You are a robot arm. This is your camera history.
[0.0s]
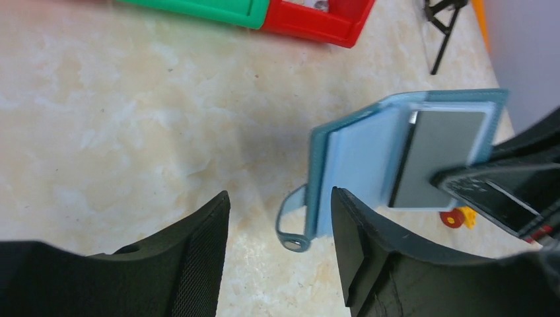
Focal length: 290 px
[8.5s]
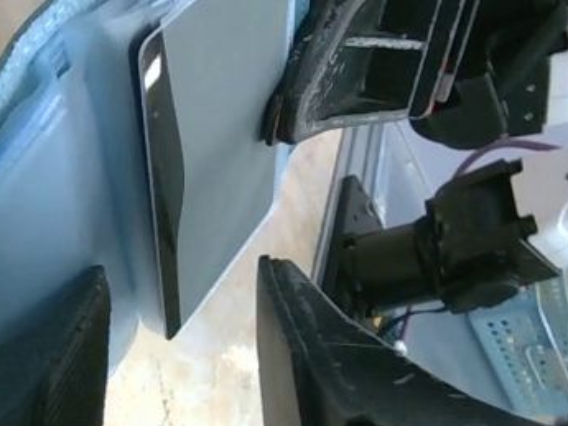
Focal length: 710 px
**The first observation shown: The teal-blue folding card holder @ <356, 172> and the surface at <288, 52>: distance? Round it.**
18 cm

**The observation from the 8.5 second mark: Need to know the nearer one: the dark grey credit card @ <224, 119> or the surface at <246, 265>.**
the dark grey credit card @ <224, 119>

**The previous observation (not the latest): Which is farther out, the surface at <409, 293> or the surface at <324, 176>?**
the surface at <324, 176>

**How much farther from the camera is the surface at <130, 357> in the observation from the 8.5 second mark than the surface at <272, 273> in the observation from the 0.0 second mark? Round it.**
6 cm

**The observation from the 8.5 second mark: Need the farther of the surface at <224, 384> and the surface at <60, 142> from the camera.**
the surface at <224, 384>

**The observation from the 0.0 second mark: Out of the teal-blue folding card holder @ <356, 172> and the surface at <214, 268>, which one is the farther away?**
the teal-blue folding card holder @ <356, 172>

